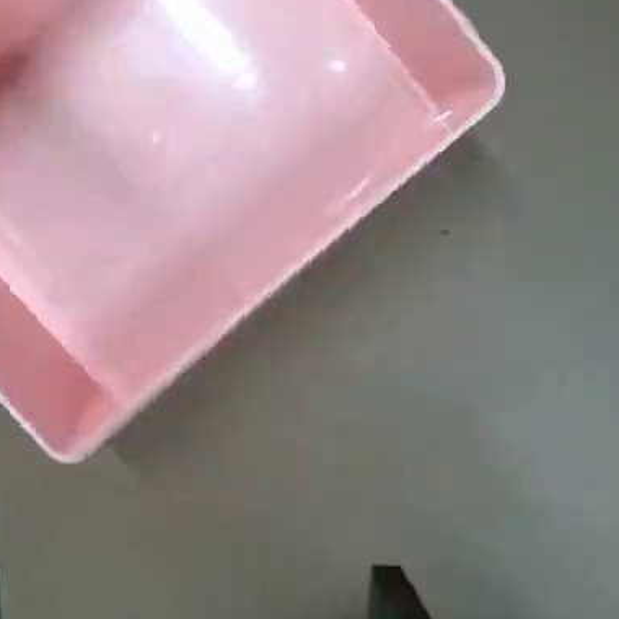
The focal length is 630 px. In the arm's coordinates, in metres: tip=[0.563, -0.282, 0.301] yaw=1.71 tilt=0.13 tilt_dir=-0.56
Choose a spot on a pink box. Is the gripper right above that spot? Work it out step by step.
Pink box: at (85, 163)
Where the gripper would land: (252, 345)
Offset right in the picture ≈ -0.113 m
Offset up in the picture ≈ 0.123 m
Picture right, in the arm's axes = (cos(yaw), sin(yaw)) = (cos(1.71), sin(1.71)) = (-0.139, 0.990)
Picture up, in the arm's axes = (-sin(yaw), cos(yaw)) = (-0.990, -0.139)
Move = offset right × picture right + offset up × picture up = -0.113 × (-0.139, 0.990) + 0.123 × (-0.990, -0.139) = (-0.106, -0.129) m
Target = tip + move = (0.563, -0.282) + (-0.106, -0.129) = (0.457, -0.411) m
Distance to move = √((-0.106)² + (-0.129)²) = 0.167 m
Lined up (within 0.02 m)? 0.167 ≥ 0.02, so no
